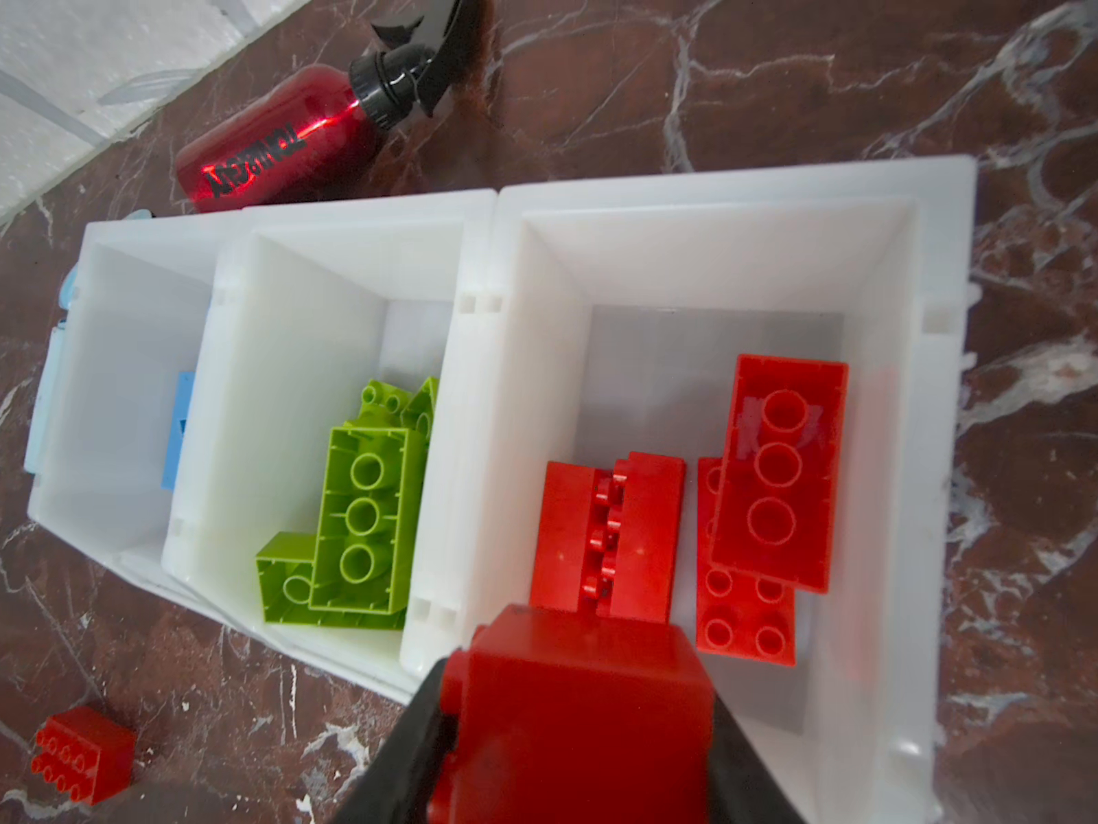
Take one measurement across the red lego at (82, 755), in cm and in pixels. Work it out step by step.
Physical size ≈ 7.0 cm
Edges: (39, 730), (129, 782)
Size in the image = √((129 - 39)² + (782 - 730)²) = 104 px
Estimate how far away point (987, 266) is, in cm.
16.2
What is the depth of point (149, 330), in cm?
25.7
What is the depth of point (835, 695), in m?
0.130
